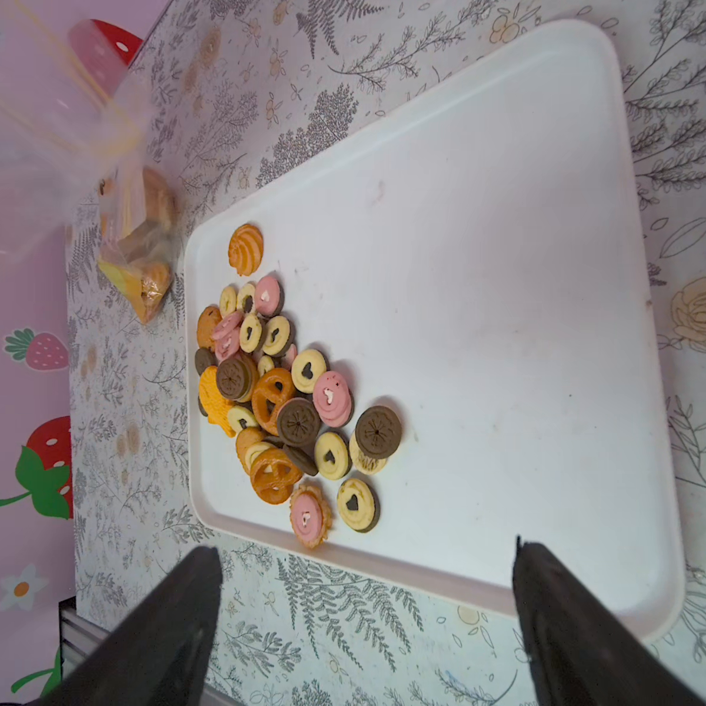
<question>gripper pushed 0.22 metres where it points... still short of the white tray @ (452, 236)?</question>
<answer>No.</answer>
<question>What's the planar correction from the current tool axis to the white tray? In m, please.</question>
<answer>Right by 0.049 metres and up by 0.037 metres.</answer>
